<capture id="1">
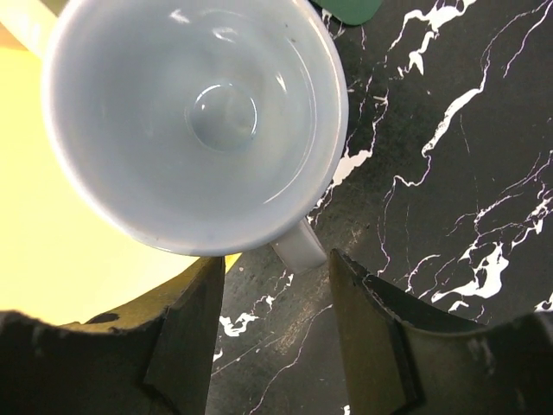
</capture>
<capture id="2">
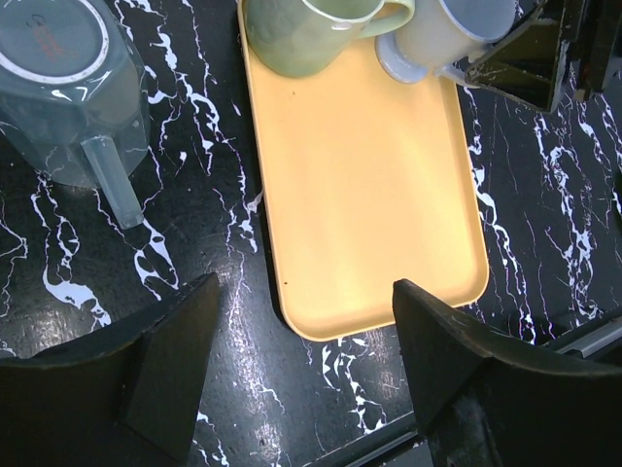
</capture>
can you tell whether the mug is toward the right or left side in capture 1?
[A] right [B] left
[B] left
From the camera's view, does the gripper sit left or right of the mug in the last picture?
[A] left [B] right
[A] left
